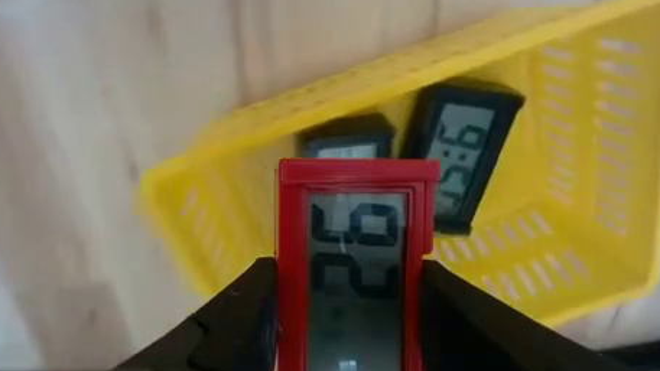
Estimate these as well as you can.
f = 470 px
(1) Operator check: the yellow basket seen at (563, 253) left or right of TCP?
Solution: Right.
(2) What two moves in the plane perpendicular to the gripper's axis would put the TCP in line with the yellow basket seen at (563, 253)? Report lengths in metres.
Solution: Right by 0.098 metres, down by 0.033 metres.
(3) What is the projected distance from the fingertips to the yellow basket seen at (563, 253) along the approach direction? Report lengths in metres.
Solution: Approx. 0.079 metres.
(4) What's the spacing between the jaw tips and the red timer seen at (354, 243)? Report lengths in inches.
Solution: Approx. 0.5 inches.
